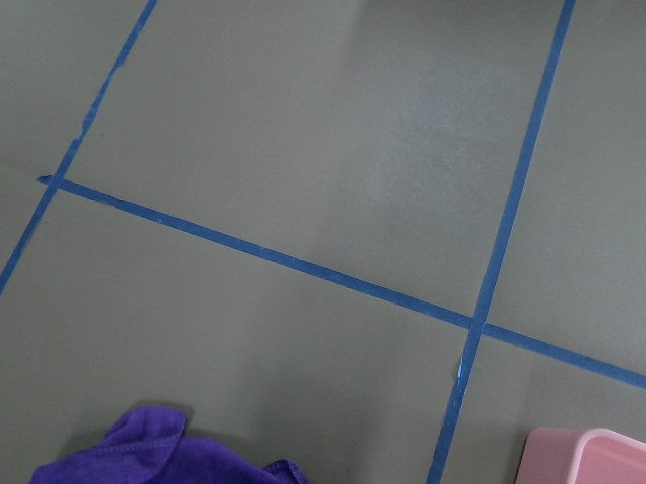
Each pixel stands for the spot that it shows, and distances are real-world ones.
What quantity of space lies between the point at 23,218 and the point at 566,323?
48.4cm

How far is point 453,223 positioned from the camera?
0.402m

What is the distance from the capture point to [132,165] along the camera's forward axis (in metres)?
0.437

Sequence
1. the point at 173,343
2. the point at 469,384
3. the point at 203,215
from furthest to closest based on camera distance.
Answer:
the point at 203,215 → the point at 173,343 → the point at 469,384

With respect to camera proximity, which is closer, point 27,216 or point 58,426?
point 58,426

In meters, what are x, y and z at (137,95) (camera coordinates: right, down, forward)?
(-0.182, -0.142, 0.457)

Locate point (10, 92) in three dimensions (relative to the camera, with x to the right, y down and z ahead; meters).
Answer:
(-0.316, -0.149, 0.467)

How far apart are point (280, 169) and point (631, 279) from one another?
0.310 meters

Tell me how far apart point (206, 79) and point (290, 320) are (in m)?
0.250

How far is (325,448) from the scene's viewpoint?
14.29 inches

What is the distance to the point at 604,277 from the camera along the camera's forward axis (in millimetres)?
382

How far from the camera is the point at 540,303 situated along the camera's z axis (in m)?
0.380

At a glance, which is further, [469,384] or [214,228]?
[214,228]

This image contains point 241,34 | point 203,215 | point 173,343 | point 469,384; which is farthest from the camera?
point 241,34

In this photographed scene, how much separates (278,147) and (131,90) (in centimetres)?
16.1

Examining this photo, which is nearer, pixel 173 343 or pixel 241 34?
pixel 173 343

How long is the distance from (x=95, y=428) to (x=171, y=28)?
0.382m

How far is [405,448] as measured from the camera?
35.9 centimetres

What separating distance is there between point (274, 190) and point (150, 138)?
5.18 inches

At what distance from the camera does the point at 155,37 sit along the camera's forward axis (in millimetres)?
473

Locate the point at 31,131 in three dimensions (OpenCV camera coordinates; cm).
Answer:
(-28.5, -10.6, 45.4)

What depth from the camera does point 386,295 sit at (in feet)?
1.280

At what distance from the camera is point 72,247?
42.0 cm
